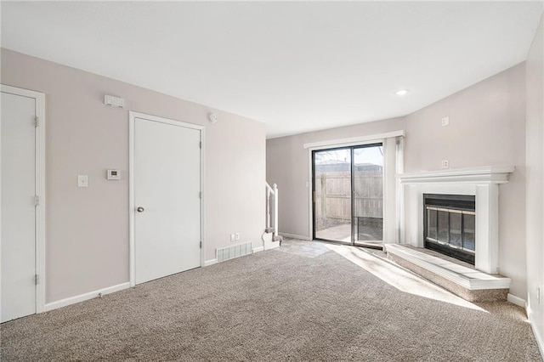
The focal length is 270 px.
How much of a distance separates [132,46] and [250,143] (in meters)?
2.67

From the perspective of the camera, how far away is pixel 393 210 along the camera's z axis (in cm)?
473

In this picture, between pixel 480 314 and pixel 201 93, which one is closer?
pixel 480 314

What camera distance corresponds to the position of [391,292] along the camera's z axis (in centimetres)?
294

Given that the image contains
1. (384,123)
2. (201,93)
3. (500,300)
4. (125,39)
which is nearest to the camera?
(125,39)

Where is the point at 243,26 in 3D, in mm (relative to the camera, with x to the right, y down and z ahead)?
(-218, -1181, 2039)

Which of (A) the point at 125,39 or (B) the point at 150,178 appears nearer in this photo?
(A) the point at 125,39

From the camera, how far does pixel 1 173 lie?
2307 mm

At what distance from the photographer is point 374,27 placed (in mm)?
2047

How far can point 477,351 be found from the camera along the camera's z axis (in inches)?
75.3

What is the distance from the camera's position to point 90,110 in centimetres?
285

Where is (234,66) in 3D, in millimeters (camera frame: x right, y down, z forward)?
(-387, -1169, 2723)

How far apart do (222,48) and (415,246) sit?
12.8 feet

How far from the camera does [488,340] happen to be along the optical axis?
6.71 feet

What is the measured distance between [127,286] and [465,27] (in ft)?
13.6

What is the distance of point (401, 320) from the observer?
234 cm

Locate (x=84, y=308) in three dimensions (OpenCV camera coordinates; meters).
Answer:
(-1.82, 1.24, 2.59)

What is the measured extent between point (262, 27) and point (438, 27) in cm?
135

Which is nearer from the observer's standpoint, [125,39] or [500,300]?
[125,39]

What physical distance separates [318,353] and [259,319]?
0.66m

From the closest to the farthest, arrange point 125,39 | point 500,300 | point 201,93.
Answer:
point 125,39 → point 500,300 → point 201,93

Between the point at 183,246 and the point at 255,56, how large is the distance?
264cm

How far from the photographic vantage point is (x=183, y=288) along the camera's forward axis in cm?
312
